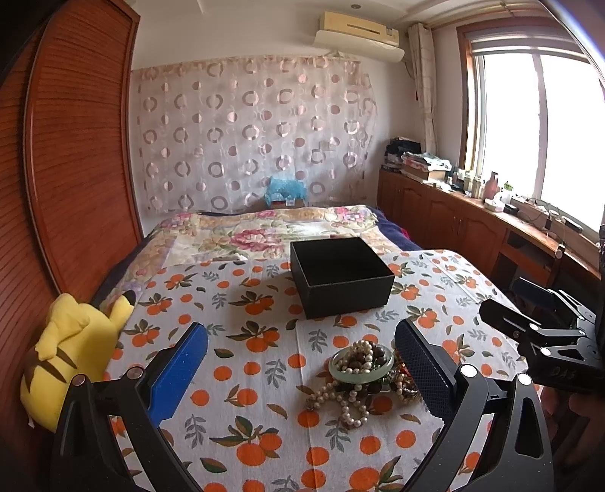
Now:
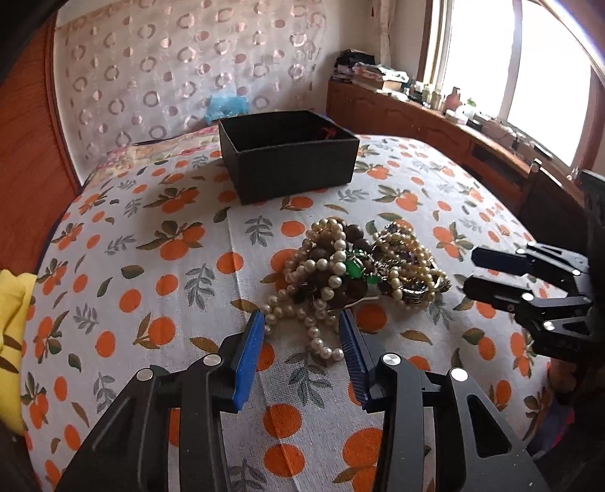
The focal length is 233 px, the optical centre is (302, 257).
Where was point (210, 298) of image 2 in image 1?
[282, 382]
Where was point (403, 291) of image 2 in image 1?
[403, 390]
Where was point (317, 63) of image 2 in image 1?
[369, 151]
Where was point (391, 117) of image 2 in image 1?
[436, 208]
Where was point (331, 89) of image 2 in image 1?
[381, 179]
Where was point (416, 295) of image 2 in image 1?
[411, 393]
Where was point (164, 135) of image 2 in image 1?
[225, 207]
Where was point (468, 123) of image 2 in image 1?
[505, 209]
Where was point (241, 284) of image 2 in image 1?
[303, 376]
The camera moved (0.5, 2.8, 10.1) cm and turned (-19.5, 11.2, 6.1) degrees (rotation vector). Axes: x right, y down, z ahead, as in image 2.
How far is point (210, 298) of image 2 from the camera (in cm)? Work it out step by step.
Match in image 1: (282, 382)
Lens distortion: too large to triangulate
Estimated depth ≈ 15.0 cm
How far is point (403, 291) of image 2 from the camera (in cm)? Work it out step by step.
Match in image 1: (403, 390)
Lens distortion: too large to triangulate
Estimated depth ≈ 13.9 cm
